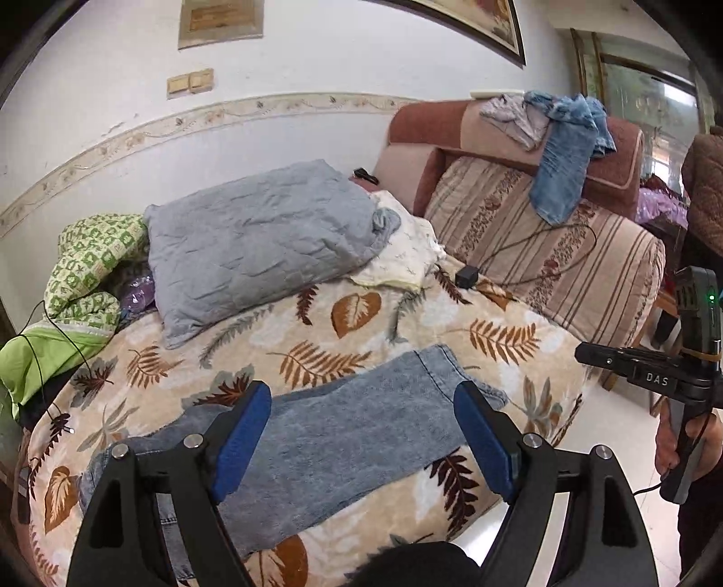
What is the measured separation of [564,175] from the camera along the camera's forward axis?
0.49 meters

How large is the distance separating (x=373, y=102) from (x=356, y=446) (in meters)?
1.28

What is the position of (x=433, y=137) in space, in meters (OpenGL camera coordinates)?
(0.277, 0.661, -0.879)

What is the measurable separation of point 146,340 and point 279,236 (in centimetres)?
42.1

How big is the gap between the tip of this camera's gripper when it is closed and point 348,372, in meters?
0.32

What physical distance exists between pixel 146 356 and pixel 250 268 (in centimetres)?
31.9

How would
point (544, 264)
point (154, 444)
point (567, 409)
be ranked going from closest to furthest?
point (154, 444), point (567, 409), point (544, 264)

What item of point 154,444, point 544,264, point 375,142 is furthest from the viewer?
point 375,142

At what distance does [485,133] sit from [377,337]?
733mm

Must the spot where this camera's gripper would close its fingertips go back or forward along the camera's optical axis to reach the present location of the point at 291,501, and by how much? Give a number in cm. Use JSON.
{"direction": "forward", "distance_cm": 12.7}

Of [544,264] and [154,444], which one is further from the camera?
[544,264]

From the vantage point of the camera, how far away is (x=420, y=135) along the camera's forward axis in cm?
93.2

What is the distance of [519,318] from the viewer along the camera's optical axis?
532 mm

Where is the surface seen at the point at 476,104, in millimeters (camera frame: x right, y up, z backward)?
(395, 703, -687)

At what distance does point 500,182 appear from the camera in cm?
69.3

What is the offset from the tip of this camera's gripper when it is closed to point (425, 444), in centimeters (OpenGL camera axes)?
(8.2, -13.3, -18.3)

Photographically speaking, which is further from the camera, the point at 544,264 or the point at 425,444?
the point at 544,264

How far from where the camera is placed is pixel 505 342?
48.7cm

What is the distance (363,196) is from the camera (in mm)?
749

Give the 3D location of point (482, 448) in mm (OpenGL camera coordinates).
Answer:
(43, -48, -82)

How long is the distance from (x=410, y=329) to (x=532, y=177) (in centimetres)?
60.9

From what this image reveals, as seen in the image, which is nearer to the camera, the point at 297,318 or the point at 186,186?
the point at 297,318

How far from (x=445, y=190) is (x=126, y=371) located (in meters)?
1.04

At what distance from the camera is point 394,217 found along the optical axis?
2.364 ft

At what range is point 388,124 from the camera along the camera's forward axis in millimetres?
1066

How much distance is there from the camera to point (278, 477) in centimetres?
27.9

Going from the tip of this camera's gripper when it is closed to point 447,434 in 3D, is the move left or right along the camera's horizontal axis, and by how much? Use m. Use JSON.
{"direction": "right", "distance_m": 0.111}
